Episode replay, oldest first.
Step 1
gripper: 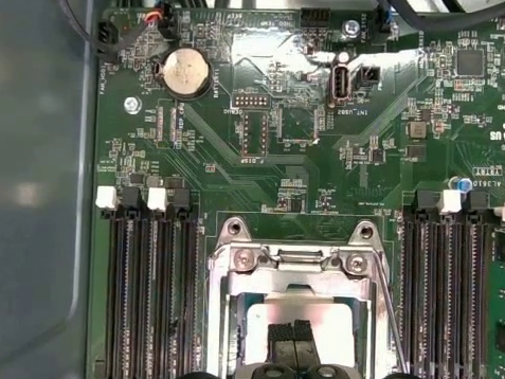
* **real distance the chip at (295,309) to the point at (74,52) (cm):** 13.7
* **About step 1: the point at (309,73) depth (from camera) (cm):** 17.9
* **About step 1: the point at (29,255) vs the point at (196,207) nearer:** point at (29,255)
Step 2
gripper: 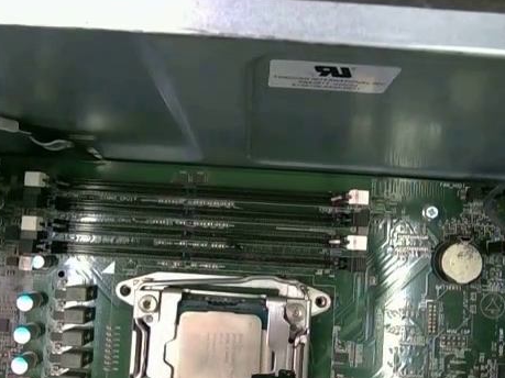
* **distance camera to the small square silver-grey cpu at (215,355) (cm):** 19.5
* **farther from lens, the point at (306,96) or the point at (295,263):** point at (295,263)
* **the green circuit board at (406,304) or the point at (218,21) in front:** point at (218,21)
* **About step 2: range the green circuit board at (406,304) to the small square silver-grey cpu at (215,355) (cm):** 9.5
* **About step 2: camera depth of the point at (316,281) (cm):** 20.9
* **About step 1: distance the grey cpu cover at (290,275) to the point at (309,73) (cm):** 8.6
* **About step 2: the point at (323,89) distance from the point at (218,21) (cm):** 5.5
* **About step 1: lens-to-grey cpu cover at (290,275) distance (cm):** 17.3
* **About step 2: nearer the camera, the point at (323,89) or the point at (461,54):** point at (461,54)
